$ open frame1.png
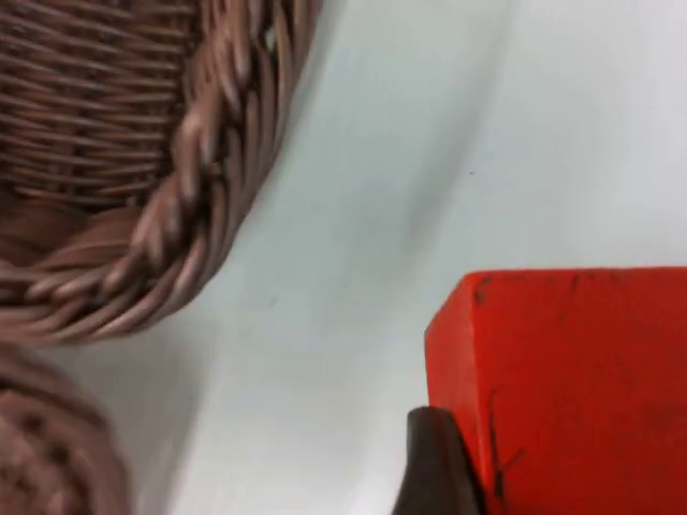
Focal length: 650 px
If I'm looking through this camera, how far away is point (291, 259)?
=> 20.5 cm.
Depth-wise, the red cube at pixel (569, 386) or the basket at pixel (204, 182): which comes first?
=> The red cube.
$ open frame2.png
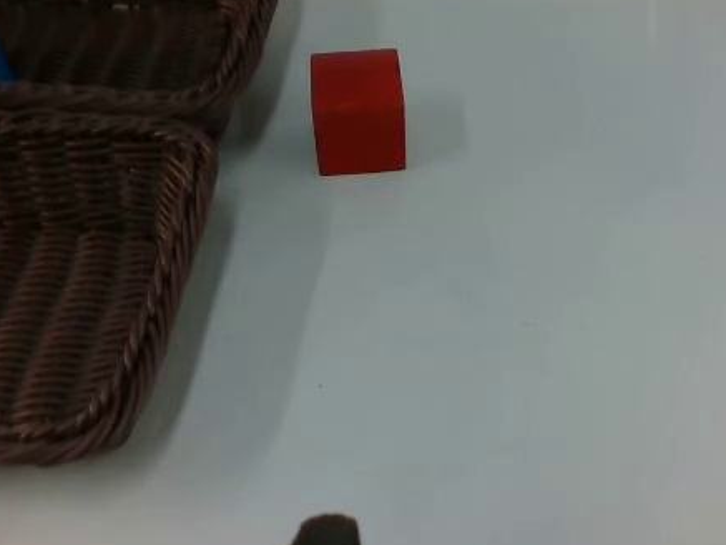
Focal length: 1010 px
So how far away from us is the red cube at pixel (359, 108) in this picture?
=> 54.3 cm.
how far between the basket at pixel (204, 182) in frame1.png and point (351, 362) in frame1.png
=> 8.3 cm.
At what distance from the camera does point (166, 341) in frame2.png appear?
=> 43.2 cm.
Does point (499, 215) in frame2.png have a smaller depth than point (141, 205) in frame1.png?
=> No.
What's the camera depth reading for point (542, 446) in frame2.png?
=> 45.0 cm.
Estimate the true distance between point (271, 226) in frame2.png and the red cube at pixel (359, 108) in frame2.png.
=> 7.9 cm.
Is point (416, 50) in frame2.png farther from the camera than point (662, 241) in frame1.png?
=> Yes.
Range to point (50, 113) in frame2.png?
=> 52.4 cm.
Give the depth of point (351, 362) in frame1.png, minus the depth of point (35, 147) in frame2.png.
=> -32.2 cm.
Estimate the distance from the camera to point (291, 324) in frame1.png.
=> 20.2 cm.
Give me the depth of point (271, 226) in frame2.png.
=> 55.4 cm.
